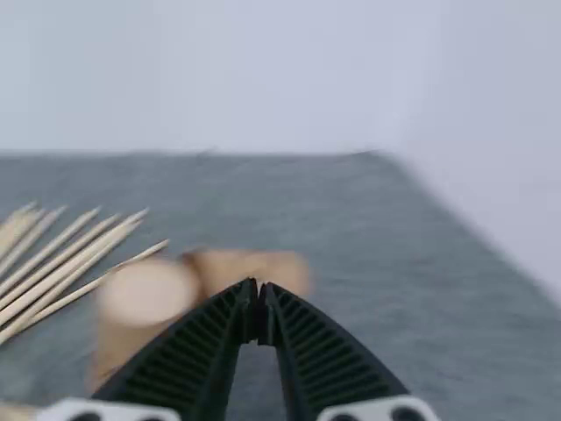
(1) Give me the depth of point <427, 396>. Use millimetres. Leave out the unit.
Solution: 293
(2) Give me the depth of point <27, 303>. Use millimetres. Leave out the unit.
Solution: 285
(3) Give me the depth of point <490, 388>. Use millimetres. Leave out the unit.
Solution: 307
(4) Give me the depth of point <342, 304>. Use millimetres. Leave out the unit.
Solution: 345
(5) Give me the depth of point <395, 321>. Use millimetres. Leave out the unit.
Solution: 342
